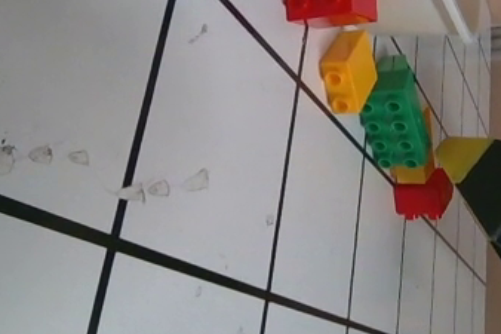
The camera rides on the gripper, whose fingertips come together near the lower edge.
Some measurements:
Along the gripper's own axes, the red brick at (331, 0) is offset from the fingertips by 0.04m right, 0.00m up and 0.19m forward.
